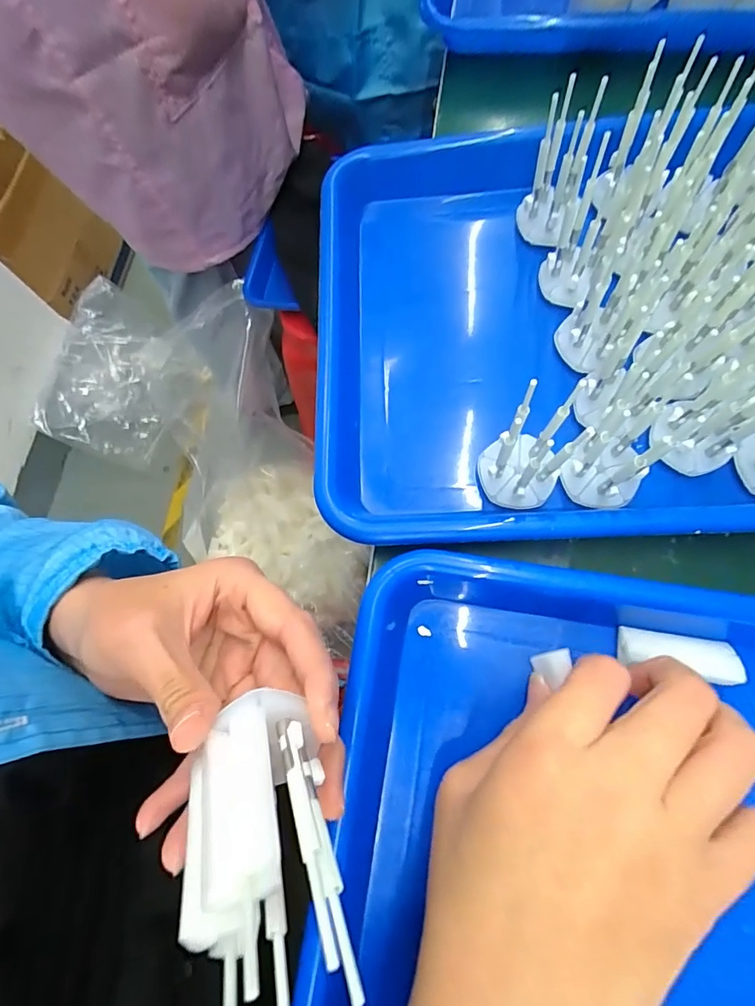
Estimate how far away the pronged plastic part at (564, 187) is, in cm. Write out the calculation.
Edge pixels: (606, 75), (551, 248)
Physical size ≈ 9.8 cm
Apparent size = sqrt((606 - 551)^2 + (248 - 75)^2) = 182 px
Focal length ≈ 480 px
Distance = focal length * physical size / apparent size = 480 * 9.8 / 182 = 25.8 cm
